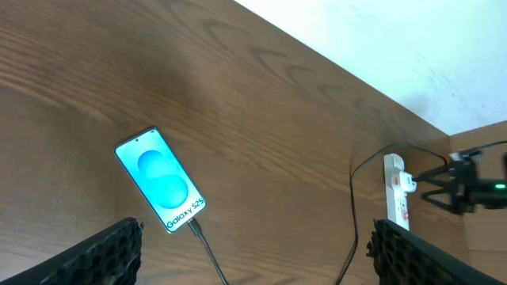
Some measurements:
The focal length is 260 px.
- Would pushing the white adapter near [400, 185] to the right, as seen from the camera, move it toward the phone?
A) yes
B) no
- B) no
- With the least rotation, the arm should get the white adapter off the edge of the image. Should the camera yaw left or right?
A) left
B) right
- A) left
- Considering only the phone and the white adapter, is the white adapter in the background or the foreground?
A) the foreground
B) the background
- B) the background
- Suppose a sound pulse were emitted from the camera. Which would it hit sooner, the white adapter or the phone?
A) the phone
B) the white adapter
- A) the phone
